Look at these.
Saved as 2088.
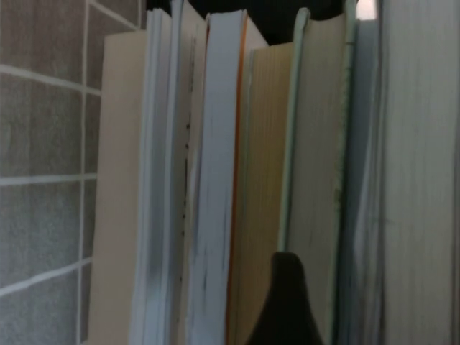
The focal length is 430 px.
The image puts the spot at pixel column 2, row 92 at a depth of 15 cm.
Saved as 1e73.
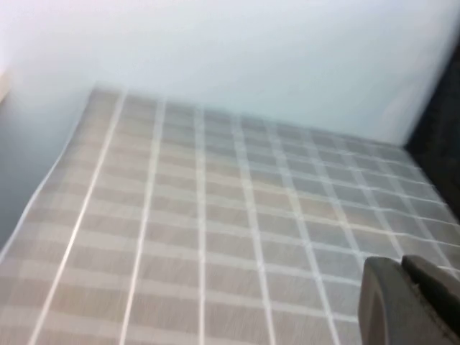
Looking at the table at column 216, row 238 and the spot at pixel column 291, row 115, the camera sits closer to the table at column 216, row 238.
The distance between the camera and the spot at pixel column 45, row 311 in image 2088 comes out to 17 cm.
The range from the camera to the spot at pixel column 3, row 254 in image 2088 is 15 cm.
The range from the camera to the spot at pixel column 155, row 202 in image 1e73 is 41 cm.
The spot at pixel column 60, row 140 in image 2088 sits 18 cm from the camera.
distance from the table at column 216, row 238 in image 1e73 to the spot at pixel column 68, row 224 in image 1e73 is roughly 13 cm
